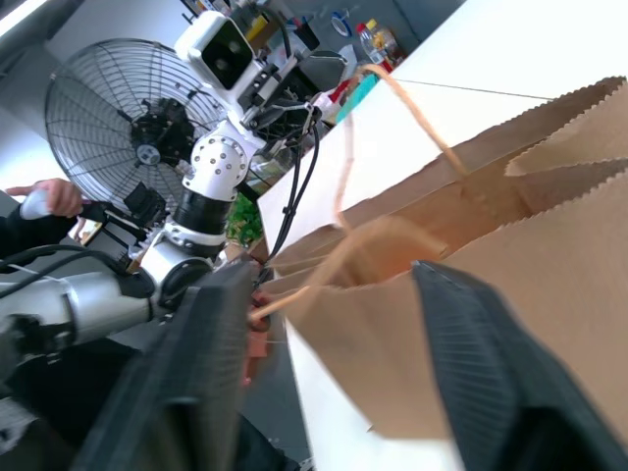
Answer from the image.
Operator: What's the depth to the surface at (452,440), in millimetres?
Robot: Around 75 mm.
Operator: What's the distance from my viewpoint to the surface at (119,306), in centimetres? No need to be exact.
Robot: Around 36 cm.
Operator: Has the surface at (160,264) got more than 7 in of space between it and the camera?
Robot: Yes.
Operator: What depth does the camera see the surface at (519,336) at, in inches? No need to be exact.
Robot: Around 3 in.
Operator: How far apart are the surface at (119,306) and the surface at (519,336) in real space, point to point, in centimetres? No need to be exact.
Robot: Around 37 cm.
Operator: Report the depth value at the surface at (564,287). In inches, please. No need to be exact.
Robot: Around 5 in.
